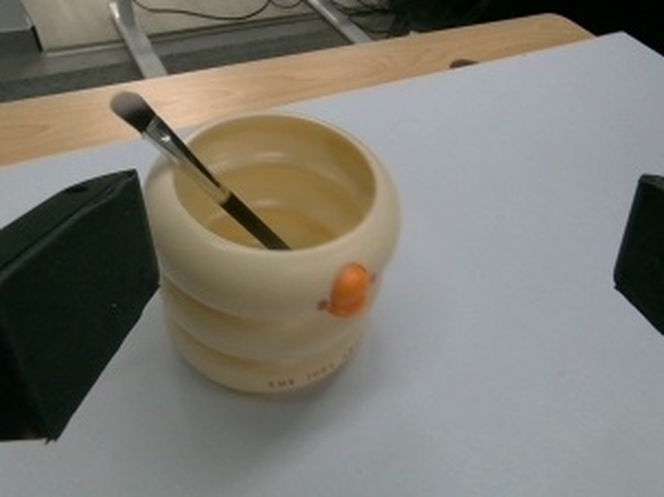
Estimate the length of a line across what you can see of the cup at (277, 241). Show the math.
Real span ≈ 12.2 cm
Opposite edges: (257, 113), (301, 385)
Span in the image = sqrt((301 - 257)^2 + (385 - 113)^2) = 276 px
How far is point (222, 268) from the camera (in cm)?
15.8
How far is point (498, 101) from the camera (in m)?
0.442
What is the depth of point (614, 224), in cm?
35.4
